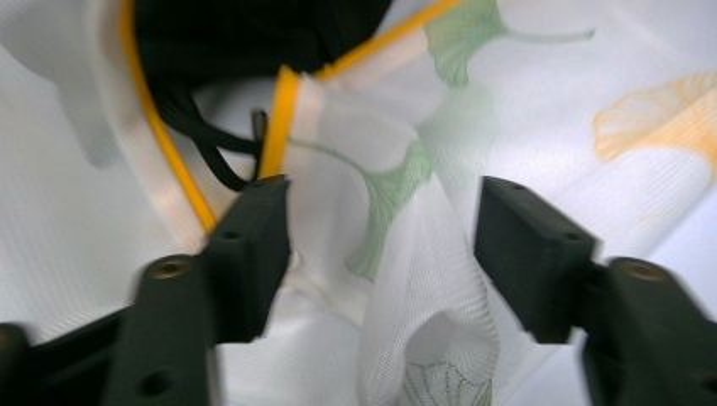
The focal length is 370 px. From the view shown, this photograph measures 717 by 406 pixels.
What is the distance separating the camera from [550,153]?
0.13m

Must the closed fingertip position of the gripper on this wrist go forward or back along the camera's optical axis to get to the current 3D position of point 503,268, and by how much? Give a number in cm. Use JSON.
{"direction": "back", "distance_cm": 3.1}

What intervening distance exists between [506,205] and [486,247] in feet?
0.04

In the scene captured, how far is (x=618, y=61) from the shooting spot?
0.14 meters

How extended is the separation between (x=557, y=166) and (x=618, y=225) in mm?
28

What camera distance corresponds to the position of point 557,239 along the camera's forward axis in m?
0.07

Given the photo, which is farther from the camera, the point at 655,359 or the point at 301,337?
the point at 301,337

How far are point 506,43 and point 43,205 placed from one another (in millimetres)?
199

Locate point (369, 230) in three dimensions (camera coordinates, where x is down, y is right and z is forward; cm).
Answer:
(0.9, 0.3, 11.5)

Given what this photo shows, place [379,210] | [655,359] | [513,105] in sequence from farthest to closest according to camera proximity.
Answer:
[513,105] → [379,210] → [655,359]

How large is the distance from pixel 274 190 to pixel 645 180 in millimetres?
128

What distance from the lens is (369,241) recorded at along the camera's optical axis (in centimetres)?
11.5

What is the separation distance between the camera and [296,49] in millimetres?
146

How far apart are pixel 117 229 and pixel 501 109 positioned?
0.503 feet

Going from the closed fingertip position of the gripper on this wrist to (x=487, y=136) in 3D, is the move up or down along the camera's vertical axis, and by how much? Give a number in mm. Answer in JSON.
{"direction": "up", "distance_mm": 26}

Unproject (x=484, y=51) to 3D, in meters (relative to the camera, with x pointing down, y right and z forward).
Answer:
(-0.061, 0.051, 0.148)

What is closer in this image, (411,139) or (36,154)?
(411,139)

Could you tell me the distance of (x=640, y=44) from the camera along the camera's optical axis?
0.472ft

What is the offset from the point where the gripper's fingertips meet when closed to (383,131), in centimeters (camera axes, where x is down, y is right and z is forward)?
(-2.5, -0.2, 0.7)

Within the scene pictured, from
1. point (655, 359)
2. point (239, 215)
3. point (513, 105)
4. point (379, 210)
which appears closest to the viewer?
point (655, 359)

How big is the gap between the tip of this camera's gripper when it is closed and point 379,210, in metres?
0.005

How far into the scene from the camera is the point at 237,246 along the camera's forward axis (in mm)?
69

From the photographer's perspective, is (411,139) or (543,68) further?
(543,68)

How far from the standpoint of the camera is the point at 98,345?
0.198 feet

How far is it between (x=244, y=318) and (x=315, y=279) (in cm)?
5.0

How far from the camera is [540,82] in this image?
5.61 inches

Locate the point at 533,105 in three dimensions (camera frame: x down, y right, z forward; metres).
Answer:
(-0.038, 0.067, 0.140)
